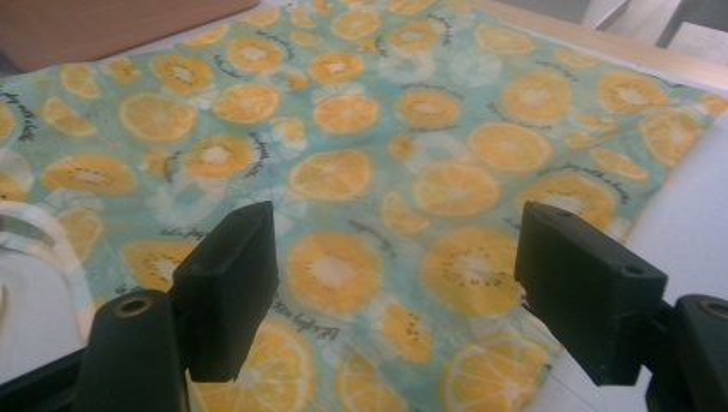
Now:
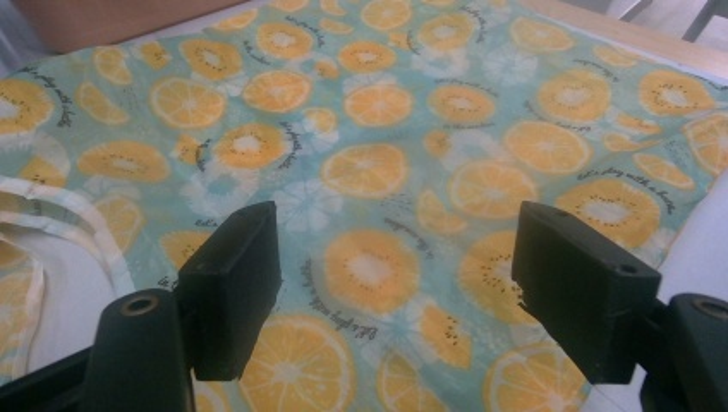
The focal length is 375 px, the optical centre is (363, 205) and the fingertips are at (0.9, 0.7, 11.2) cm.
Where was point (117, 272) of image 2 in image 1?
[74, 282]
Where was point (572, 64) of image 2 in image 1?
[534, 65]
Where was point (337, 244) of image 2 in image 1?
[300, 247]
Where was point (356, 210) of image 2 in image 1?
[320, 213]
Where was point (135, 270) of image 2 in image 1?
[93, 280]
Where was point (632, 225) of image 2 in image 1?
[588, 216]
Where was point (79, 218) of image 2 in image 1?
[41, 232]
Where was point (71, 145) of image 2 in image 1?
[34, 158]
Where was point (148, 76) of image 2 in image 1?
[116, 91]
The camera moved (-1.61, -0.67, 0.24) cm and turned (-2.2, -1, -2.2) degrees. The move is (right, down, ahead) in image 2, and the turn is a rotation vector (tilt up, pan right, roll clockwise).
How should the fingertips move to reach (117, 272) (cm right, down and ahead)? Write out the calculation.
In image 1: (74, 282)
Lens distortion: small
Corrected for the turn = (74, 282) rotated by (2.2, 1, 2.2) degrees = (84, 255)
Shift in x = 84 - 117 = -33 px
Pixels from centre = 84 - 363 = -279 px
Depth = (focal length * move right - pixels from centre * move ahead) / shift = (375 * (-1.61) - (-279) * 0.24) / (-33) = (-603.75 - (-66.96)) / (-33) = -536.79 / (-33) = 16.3 cm
Right of the camera = (x - centre x) * depth / focal length = (117 - 363) * 16.3 / 375 = -10.7 cm
Down from the camera = (y - centre y) * depth / focal length = (272 - 205) * 16.3 / 375 = 2.9 cm
Offset = (right, down, depth) - fingertips = (-10.7, 2.9, 16.3) - (0.9, 0.7, 11.2) = (-11.6, 2.2, 5.1) cm
If I closed now, would that point be between the fingertips? no
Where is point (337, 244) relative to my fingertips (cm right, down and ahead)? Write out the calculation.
In image 1: (300, 247)
Lens distortion: small
Corrected for the turn = (300, 247) rotated by (2.2, 1, 2.2) degrees = (306, 230)
Shift in x = 306 - 337 = -31 px
Pixels from centre = 306 - 363 = -57 px
Depth = (focal length * move right - pixels from centre * move ahead) / shift = (375 * (-1.61) - (-57) * 0.24) / (-31) = (-603.75 - (-13.68)) / (-31) = -590.07 / (-31) = 19.0 cm
Right of the camera = (x - centre x) * depth / focal length = (337 - 363) * 19.0 / 375 = -1.3 cm
Down from the camera = (y - centre y) * depth / focal length = (244 - 205) * 19.0 / 375 = 2.0 cm
Offset = (right, down, depth) - fingertips = (-1.3, 2.0, 19.0) - (0.9, 0.7, 11.2) = (-2.2, 1.3, 7.8) cm
If I closed now, would that point be between the fingertips? no
